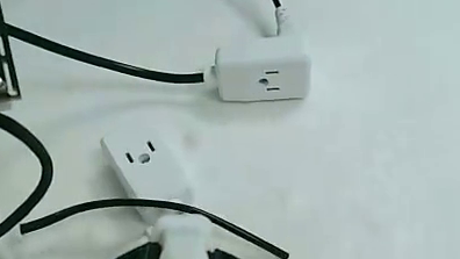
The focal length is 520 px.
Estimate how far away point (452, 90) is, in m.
0.287
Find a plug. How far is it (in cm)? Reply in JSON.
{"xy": [150, 173], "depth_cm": 25.1}
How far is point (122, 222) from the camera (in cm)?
26.0
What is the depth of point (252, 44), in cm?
28.5
